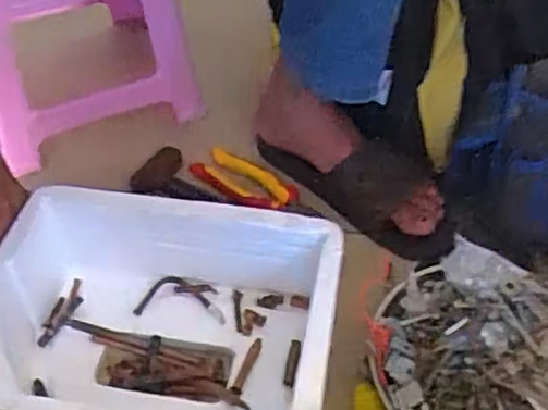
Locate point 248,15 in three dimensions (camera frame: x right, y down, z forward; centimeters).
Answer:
(-4.3, -32.4, 119.3)

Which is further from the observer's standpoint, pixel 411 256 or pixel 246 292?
pixel 411 256

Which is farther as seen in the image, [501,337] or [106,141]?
[106,141]

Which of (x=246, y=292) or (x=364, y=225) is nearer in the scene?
(x=246, y=292)

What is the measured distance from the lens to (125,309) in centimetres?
71.8

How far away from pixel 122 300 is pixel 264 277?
0.156 metres

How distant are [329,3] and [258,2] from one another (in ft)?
1.467

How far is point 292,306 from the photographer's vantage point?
0.718 meters

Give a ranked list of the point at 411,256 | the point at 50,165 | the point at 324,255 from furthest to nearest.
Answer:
the point at 50,165, the point at 411,256, the point at 324,255

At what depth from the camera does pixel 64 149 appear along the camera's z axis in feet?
2.995

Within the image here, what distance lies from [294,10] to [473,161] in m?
0.254

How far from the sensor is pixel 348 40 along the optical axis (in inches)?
29.05

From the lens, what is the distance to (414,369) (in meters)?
0.612

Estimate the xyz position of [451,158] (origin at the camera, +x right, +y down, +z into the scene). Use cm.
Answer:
(19.2, -5.1, 76.6)

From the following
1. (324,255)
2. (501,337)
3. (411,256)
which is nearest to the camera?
(501,337)

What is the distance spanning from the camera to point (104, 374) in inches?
26.84

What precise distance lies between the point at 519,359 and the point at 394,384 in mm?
107

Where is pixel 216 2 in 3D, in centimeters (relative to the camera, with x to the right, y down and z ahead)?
(-9.8, -34.5, 118.4)

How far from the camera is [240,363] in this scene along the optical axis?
0.672m

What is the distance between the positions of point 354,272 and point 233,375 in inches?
7.93

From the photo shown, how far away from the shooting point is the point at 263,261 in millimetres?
688

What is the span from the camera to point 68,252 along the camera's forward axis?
0.717 metres

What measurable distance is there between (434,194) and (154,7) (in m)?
0.395
